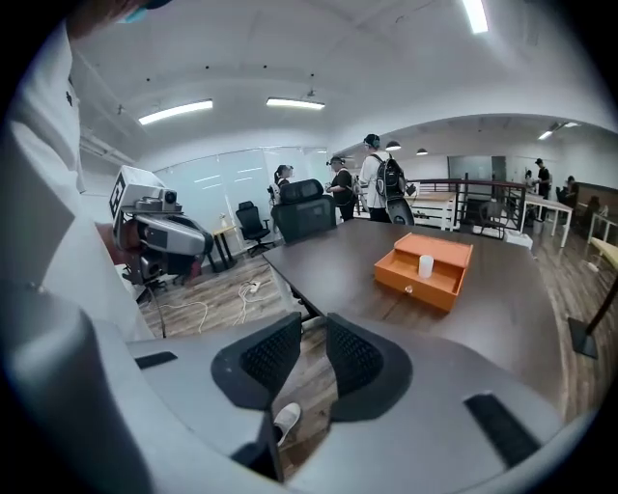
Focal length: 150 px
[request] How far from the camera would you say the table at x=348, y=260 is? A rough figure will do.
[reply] 61 cm.
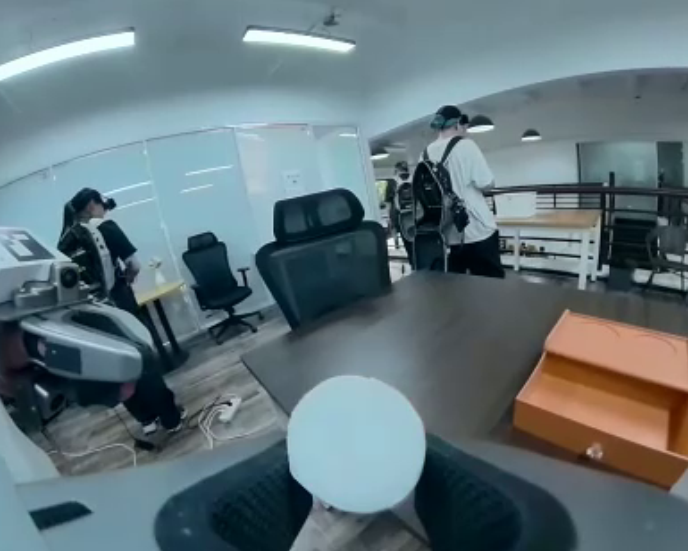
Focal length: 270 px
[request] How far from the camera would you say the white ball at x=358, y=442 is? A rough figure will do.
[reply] 7 cm.
